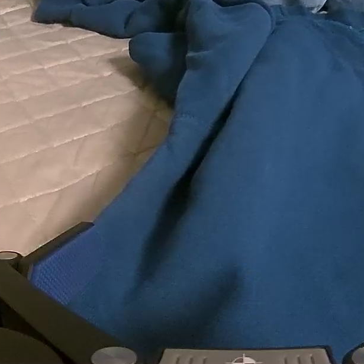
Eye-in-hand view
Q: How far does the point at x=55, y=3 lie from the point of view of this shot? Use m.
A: Close to 0.479 metres.
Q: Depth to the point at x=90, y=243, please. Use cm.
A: Its depth is about 13.1 centimetres.
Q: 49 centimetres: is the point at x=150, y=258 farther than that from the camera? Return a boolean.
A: false
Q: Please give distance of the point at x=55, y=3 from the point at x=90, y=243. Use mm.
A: My estimate is 433 millimetres.
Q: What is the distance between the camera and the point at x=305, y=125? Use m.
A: Looks like 0.284 metres.
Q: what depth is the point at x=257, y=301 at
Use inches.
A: I'd say 7.8 inches.
